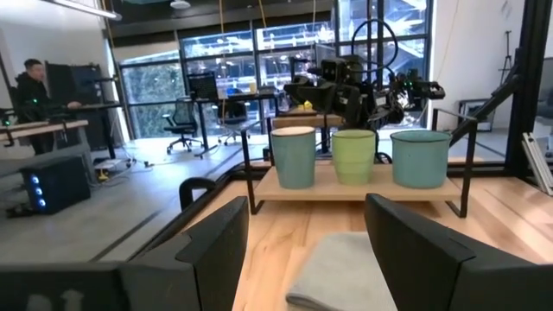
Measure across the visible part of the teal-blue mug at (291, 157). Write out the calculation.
True size ~ 8.4 cm
Endpoints: (274, 159), (315, 156)
Apparent size = sqrt((315 - 274)**2 + (159 - 156)**2) = 41 px
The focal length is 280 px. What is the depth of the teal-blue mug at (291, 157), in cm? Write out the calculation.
Depth = focal length * true size / apparent size = 280 * 8.4 / 41 = 57.4 cm
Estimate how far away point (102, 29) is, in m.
4.764
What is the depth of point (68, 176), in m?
2.957
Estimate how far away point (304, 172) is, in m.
0.579
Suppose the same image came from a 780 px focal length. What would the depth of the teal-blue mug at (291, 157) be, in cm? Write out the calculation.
Depth = focal length * true size / apparent size = 780 * 8.4 / 41 = 159.8 cm
